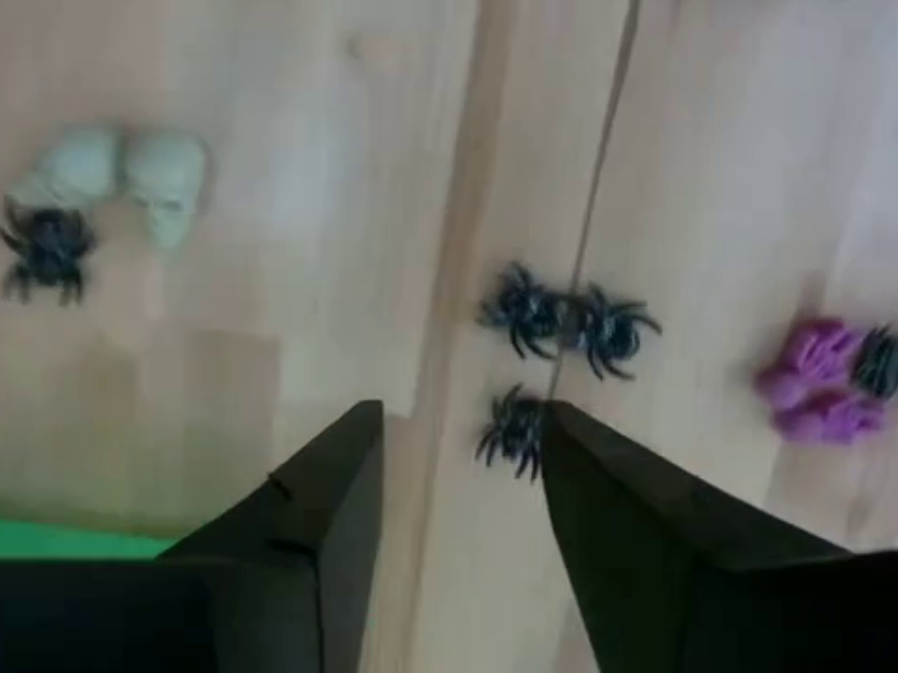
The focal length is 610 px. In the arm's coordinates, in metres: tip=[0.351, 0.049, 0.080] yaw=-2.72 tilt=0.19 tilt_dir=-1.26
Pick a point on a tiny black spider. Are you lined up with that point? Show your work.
Tiny black spider: pixel (885, 374)
Spot straight below the gripper: (447, 345)
Offset right in the picture ≈ 0.150 m
Offset up in the picture ≈ -0.012 m
Picture right, in the arm's axes = (cos(yaw), sin(yaw)) = (cos(-2.72), sin(-2.72)) = (-0.912, -0.409)
Picture up, in the arm's axes = (-sin(yaw), cos(yaw)) = (0.409, -0.912)
Move = offset right × picture right + offset up × picture up = 0.150 × (-0.912, -0.409) + (-0.012) × (0.409, -0.912) = (-0.142, -0.050) m
Goal = tip + move = (0.351, 0.049) + (-0.142, -0.050) = (0.209, -0.001) m
Length of the move = √((-0.142)² + (-0.050)²) = 0.151 m
Lined up (within 0.02 m)? 0.151 ≥ 0.02, so no
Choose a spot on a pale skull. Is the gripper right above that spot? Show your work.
Pale skull: pixel (167, 152)
Spot straight below the gripper: (447, 345)
Offset right in the picture ≈ -0.077 m
Offset up in the picture ≈ 0.056 m
Picture right, in the arm's axes = (cos(yaw), sin(yaw)) = (cos(-2.72), sin(-2.72)) = (-0.912, -0.409)
Picture up, in the arm's axes = (-sin(yaw), cos(yaw)) = (0.409, -0.912)
Move = offset right × picture right + offset up × picture up = -0.077 × (-0.912, -0.409) + 0.056 × (0.409, -0.912) = (0.093, -0.020) m
Goal = tip + move = (0.351, 0.049) + (0.093, -0.020) = (0.444, 0.029) m
Length of the move = √(0.093² + (-0.020)²) = 0.095 m
Lined up (within 0.02 m)? 0.095 ≥ 0.02, so no
